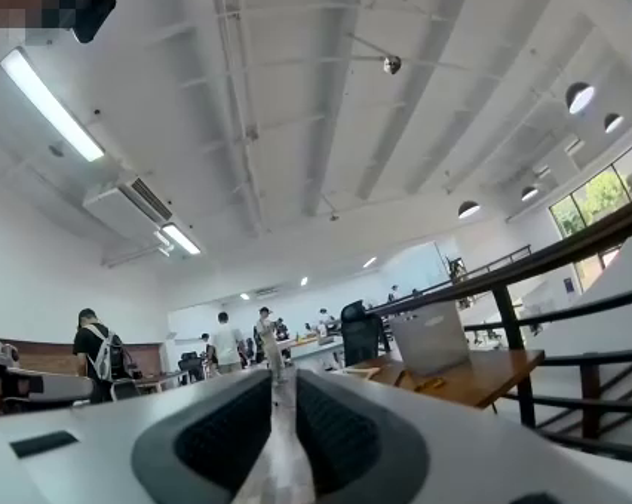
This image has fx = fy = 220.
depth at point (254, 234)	5.2 m
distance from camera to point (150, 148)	2.2 m
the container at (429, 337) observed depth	0.8 m
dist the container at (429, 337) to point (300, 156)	3.5 m
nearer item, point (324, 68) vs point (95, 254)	point (324, 68)
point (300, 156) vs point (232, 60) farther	point (300, 156)
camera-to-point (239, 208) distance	4.1 m
